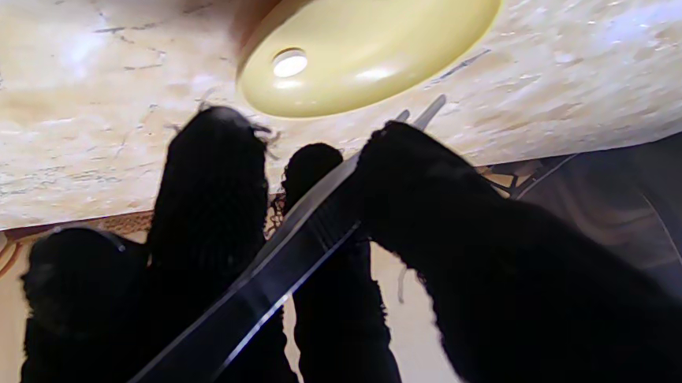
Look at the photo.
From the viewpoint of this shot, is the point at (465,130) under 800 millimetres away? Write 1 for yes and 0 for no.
1
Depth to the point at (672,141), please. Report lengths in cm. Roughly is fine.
about 76 centimetres
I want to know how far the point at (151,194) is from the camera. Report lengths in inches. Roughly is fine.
about 13 inches
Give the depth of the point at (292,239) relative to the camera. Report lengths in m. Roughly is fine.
about 0.10 metres
